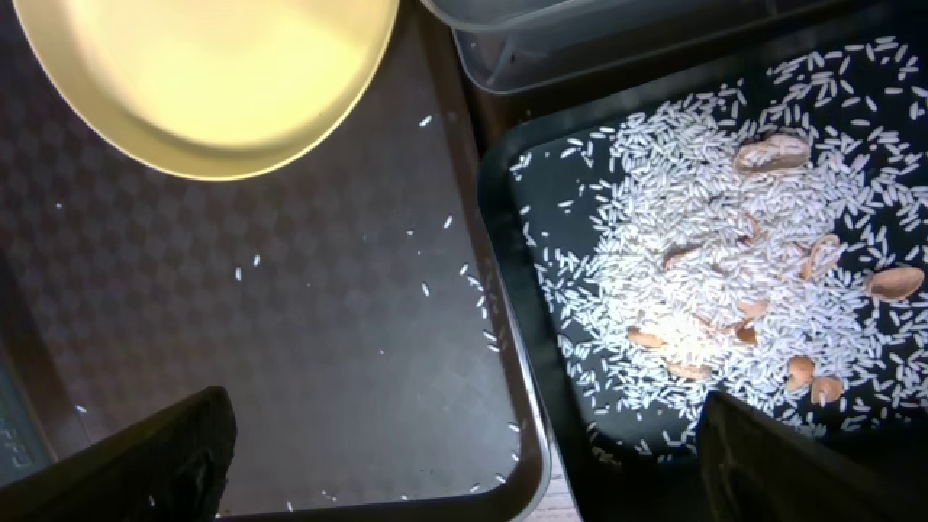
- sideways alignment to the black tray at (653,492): Right by 0.094 m
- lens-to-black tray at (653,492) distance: 0.228 m
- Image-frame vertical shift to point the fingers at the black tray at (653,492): Down
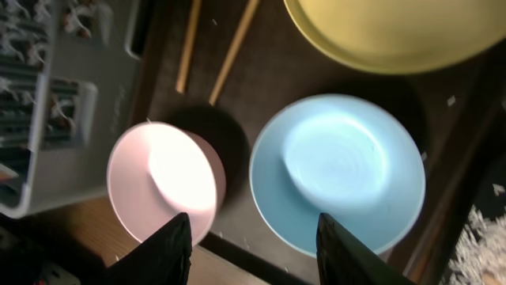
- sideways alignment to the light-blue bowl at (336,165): Right by 0.075 m
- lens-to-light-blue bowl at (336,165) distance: 0.225 m
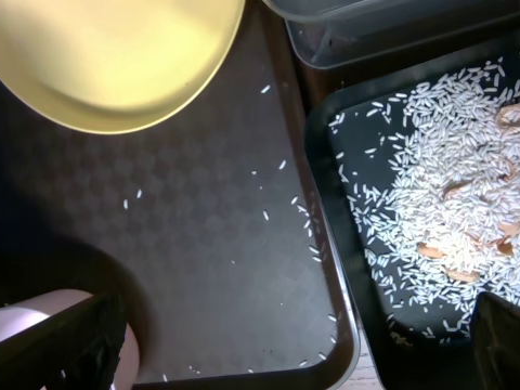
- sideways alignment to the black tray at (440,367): Right by 0.094 m
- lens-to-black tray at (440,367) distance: 0.226 m
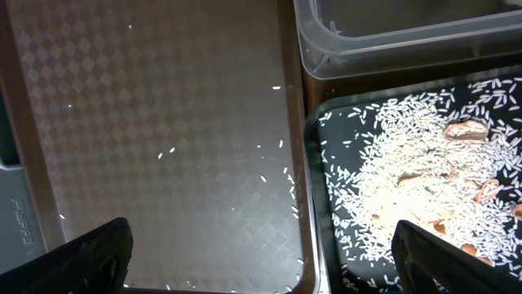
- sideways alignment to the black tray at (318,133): Right by 0.049 m
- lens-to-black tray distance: 0.219 m
